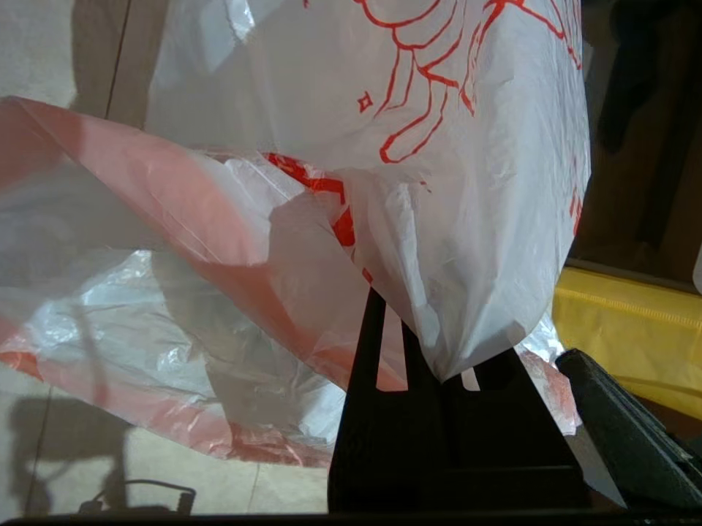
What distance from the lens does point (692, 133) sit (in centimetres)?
101.9

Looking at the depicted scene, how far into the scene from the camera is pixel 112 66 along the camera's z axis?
0.608m

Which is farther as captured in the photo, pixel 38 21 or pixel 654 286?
pixel 654 286

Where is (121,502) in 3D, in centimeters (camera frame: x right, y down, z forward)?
(-33.1, 34.5, 69.4)

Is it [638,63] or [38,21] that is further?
[638,63]

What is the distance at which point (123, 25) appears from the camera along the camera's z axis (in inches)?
23.85

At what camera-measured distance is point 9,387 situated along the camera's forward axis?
0.617 metres

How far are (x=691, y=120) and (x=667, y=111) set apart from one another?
3.44 inches

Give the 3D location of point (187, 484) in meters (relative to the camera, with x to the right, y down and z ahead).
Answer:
(-0.251, 0.342, 0.739)

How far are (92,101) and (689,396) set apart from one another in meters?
0.947

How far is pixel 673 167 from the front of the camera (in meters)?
1.043

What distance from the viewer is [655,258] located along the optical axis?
1.010 metres

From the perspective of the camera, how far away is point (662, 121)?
108.3cm

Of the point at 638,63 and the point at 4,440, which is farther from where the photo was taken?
the point at 638,63

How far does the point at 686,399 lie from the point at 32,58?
40.01 inches

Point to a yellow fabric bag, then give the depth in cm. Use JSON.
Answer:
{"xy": [659, 343], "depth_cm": 72.5}

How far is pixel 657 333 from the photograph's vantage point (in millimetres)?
725

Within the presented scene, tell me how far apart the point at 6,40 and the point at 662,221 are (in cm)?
121.0
